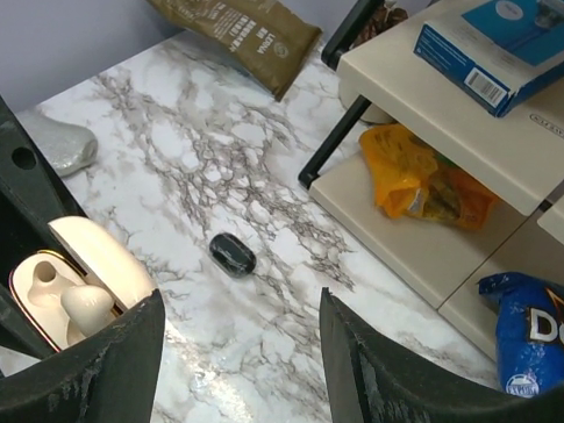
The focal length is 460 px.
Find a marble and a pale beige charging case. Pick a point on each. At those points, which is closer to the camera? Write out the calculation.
Marble: pixel (202, 157), depth: about 67.8 cm
Pale beige charging case: pixel (71, 302), depth: about 14.7 cm
Compare the depths: 14.7 < 67.8
Closer: pale beige charging case
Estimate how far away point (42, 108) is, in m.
0.713
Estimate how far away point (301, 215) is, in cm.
63.4
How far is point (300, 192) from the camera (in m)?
0.654
